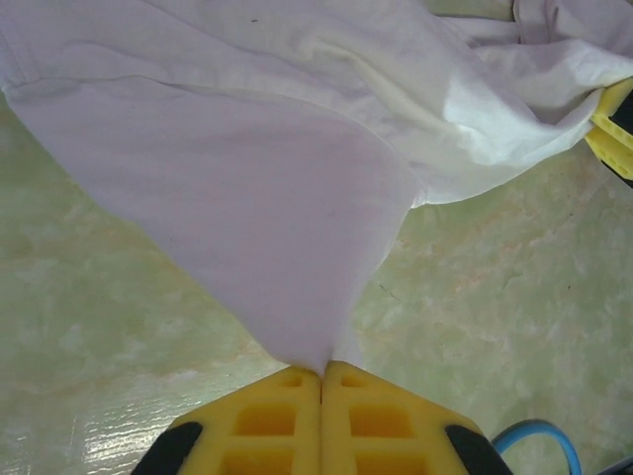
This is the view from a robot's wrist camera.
I want to know how far the spot at [294, 103] is from the camera.
23.4cm.
I want to know how far the spot at [342, 142] is from the camera.
24.3cm.
I want to know how far the spot at [36, 56] is from the camera.
19.6cm.
I want to know how far the spot at [459, 397] is from the camera.
32.0cm.
I want to know how far the spot at [160, 153] is from the camera.
21.1cm.
I want to know how far the spot at [528, 209] is from the camera.
35.4cm.
Camera distance of the spot at [403, 156]?
26.5cm.
How far do you reckon the spot at [294, 103] is from the spot at [342, 142]?
3.8cm.
